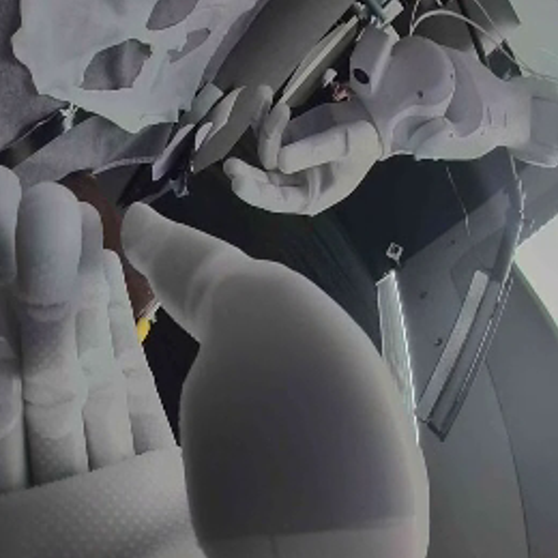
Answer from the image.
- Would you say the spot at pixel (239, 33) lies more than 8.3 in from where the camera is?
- yes
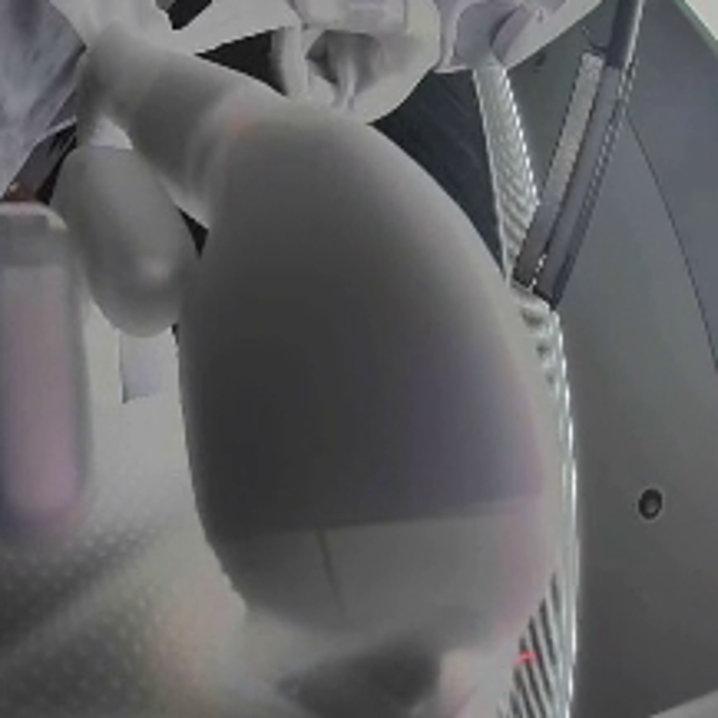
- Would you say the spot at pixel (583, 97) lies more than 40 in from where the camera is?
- no
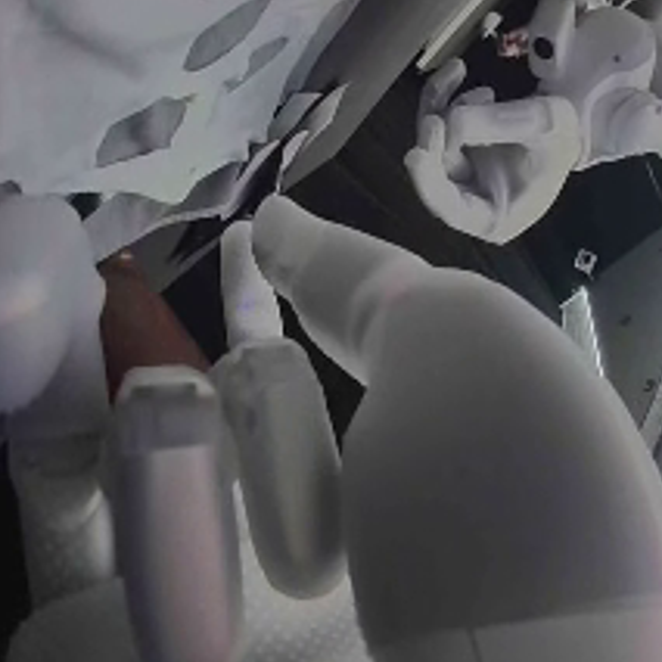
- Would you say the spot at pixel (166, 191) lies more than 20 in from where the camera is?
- no
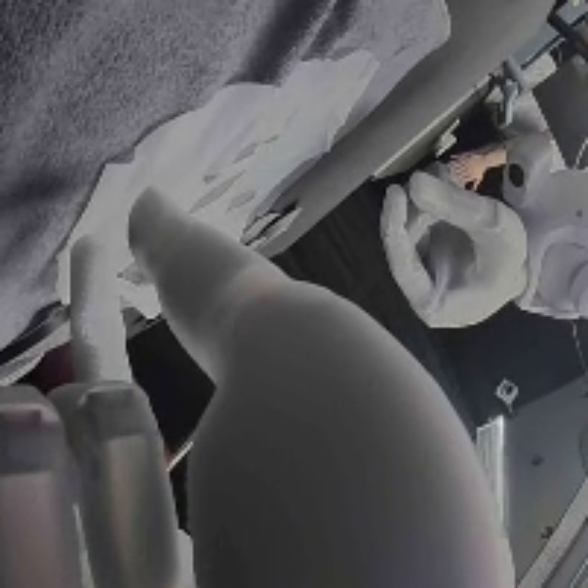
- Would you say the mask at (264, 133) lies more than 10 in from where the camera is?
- no
